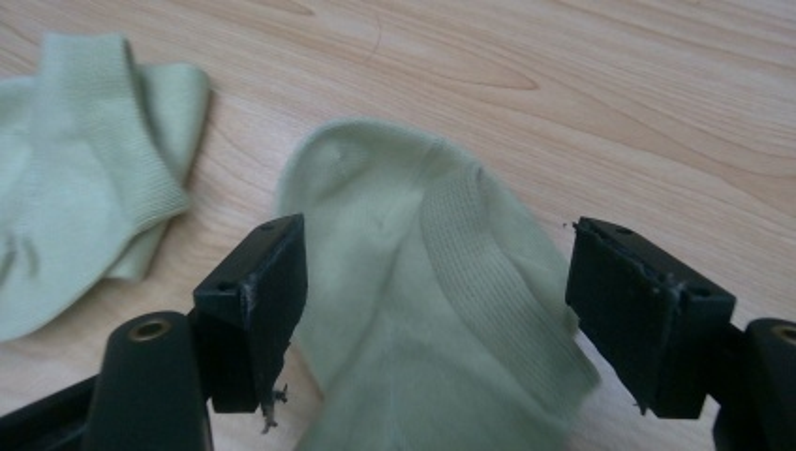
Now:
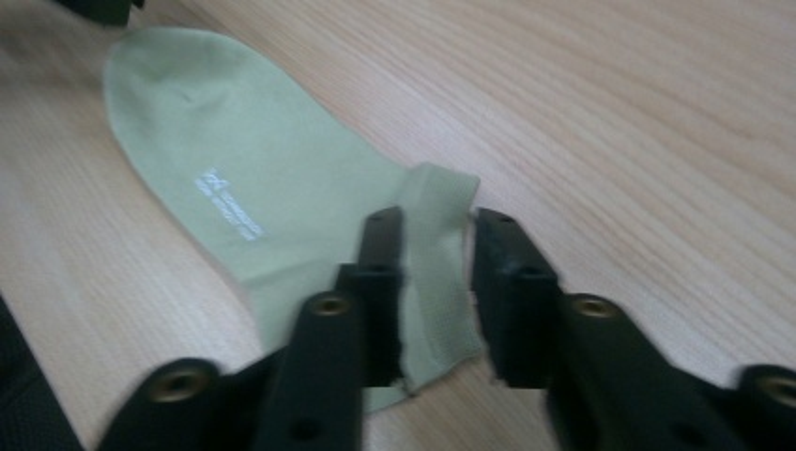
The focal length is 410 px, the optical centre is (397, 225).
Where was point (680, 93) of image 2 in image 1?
out of view
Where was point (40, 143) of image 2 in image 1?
out of view
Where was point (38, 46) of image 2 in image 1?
out of view
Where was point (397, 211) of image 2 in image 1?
moved
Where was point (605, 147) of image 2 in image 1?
out of view
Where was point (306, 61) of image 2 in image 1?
out of view
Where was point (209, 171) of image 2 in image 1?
out of view
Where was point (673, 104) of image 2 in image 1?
out of view
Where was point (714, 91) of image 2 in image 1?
out of view
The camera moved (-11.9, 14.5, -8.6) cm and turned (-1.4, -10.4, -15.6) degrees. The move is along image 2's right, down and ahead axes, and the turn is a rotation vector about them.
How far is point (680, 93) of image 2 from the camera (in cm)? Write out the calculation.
In image 1: out of view, so can't triangulate
Estimated depth ≈ 17.7 cm
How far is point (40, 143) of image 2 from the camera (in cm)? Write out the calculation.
In image 1: out of view, so can't triangulate
Estimated depth ≈ 18.7 cm
